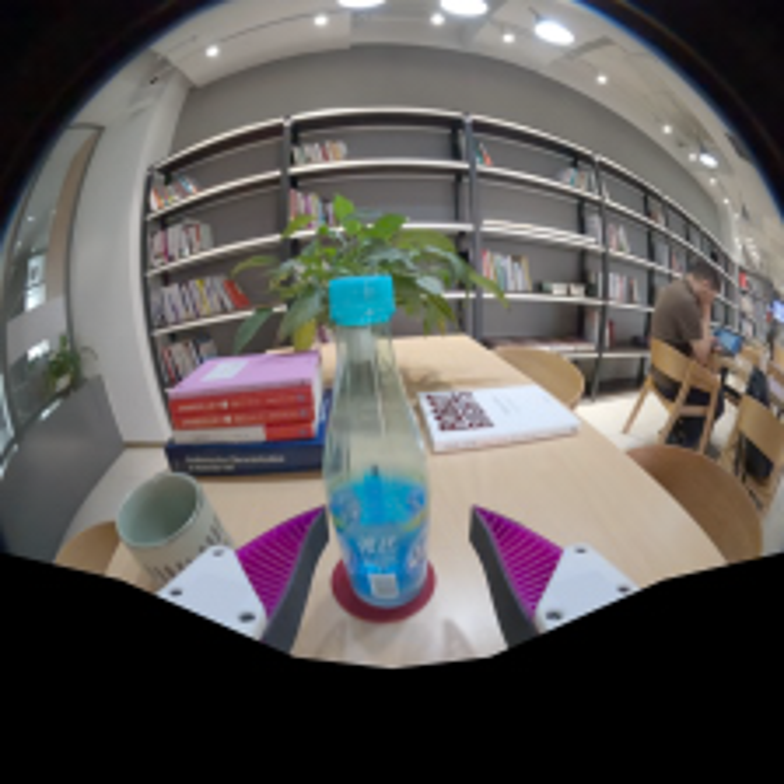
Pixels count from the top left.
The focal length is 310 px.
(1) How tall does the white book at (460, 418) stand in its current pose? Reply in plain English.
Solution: It's 2.1 cm tall.
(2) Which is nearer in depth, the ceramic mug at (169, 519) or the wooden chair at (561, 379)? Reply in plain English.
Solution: The ceramic mug is closer to the camera.
